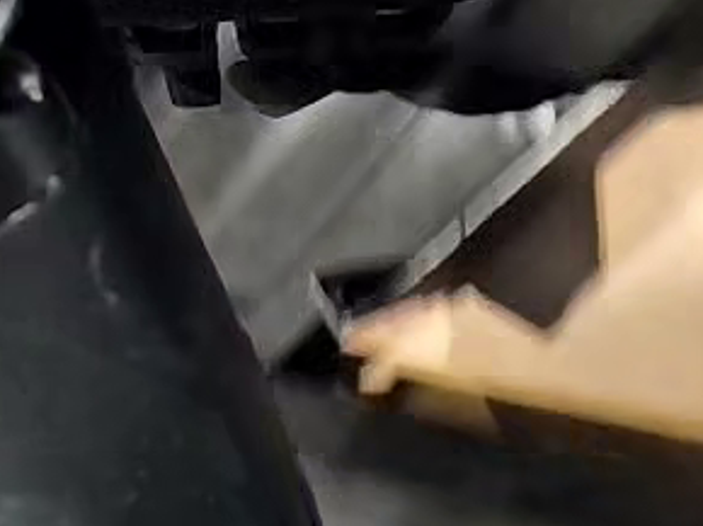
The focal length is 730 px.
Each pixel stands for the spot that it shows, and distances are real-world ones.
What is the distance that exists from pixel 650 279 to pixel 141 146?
9.1cm

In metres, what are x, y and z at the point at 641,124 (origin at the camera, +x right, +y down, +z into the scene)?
(0.043, -0.021, 0.121)

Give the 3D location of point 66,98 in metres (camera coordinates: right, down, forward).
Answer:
(-0.020, -0.012, 0.050)

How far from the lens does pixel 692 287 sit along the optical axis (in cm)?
12.0

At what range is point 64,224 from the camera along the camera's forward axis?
51mm

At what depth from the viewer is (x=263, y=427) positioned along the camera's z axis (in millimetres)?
73

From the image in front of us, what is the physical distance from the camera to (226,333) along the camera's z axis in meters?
0.07

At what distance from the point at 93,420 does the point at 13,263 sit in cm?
1.6

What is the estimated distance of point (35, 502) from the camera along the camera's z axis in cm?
6.2

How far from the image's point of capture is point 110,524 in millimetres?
65

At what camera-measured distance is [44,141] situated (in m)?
0.05

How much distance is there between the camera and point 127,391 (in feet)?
0.20

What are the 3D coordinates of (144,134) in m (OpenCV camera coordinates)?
(-0.017, -0.011, 0.060)

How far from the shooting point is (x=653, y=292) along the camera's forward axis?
123 mm
